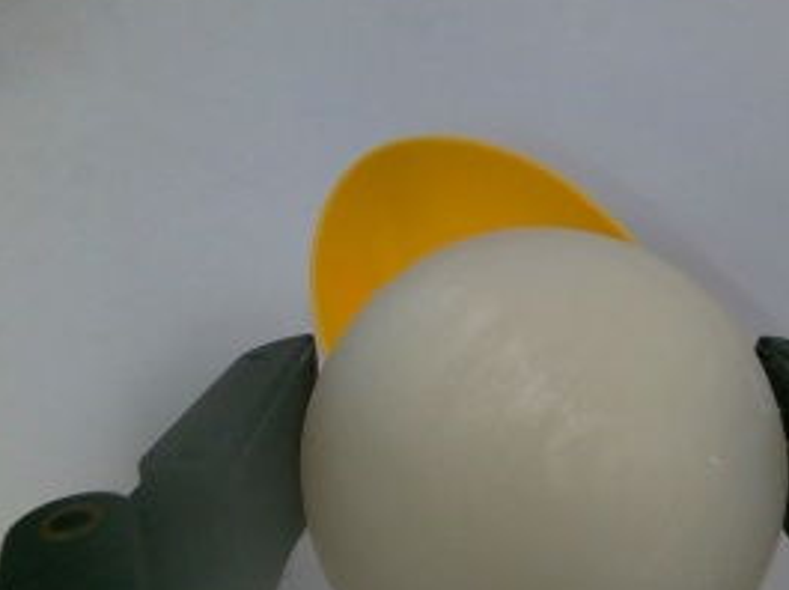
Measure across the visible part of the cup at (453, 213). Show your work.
True span ≈ 6.3 cm
Edges: (310, 267), (558, 174)
Apparent span = sqrt((558 - 310)^2 + (267 - 174)^2) = 265 px
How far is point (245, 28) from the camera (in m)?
0.27
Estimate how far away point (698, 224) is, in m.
0.21
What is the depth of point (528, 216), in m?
0.17
